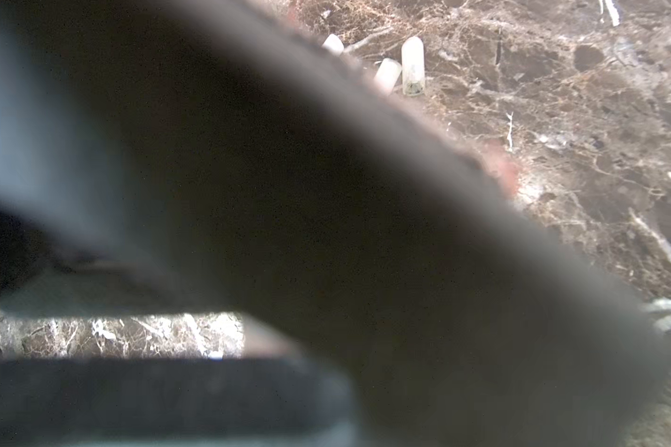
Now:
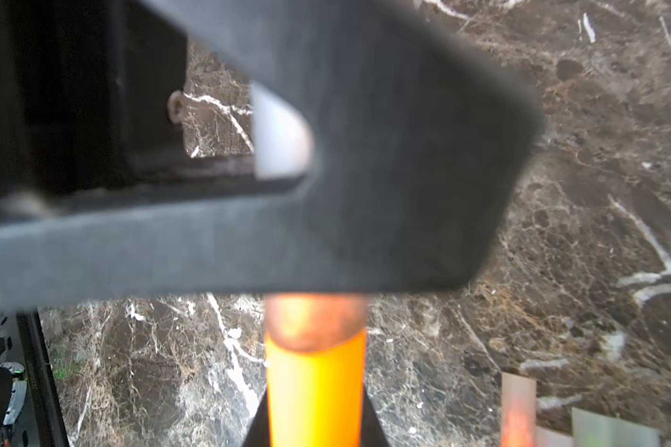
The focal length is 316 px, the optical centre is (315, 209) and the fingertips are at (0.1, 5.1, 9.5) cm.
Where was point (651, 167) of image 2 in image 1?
out of view
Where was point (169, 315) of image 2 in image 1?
[142, 334]
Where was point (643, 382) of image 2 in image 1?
[661, 420]
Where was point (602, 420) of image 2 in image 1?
out of view
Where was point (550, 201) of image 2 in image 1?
[565, 214]
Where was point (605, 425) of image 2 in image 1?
out of view
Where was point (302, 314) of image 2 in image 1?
out of view
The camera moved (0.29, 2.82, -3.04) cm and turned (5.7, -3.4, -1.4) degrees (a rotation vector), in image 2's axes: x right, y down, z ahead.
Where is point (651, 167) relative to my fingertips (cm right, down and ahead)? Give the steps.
Same point in image 1: out of view, so can't triangulate
Estimated depth: about 18.4 cm
Right of the camera = (x - centre x) * depth / focal length = (651 - 315) * 18.4 / 316 = 19.6 cm
Down from the camera = (y - centre y) * depth / focal length = (167 - 209) * 18.4 / 316 = -2.4 cm
From the fingertips = (right, down, depth) - fingertips = (19.6, -2.4, 18.4) - (0.1, 5.1, 9.5) = (19.5, -7.5, 8.9) cm
Between the fingers? no
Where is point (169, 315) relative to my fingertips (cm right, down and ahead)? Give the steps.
Same point in image 1: (142, 334)
Lens distortion: small
With the camera's turn undone = (142, 334) rotated by (-5.7, 3.4, 1.4) degrees = (155, 363)
Parallax in y = 363 - 315 = 48 px
Pixels from centre = 363 - 209 = 154 px
Depth = (focal length * move down - pixels from centre * move ahead) / parallax = (316 * 2.82 - 154 * (-3.04)) / 48 = (891.12 - (-468.16)) / 48 = 1359.28 / 48 = 28.3 cm
Right of the camera: about -13.0 cm
Down from the camera: about 8.9 cm
From the fingertips = (right, down, depth) - fingertips = (-13.0, 8.9, 28.3) - (0.1, 5.1, 9.5) = (-13.1, 3.8, 18.8) cm
Between the fingers? no
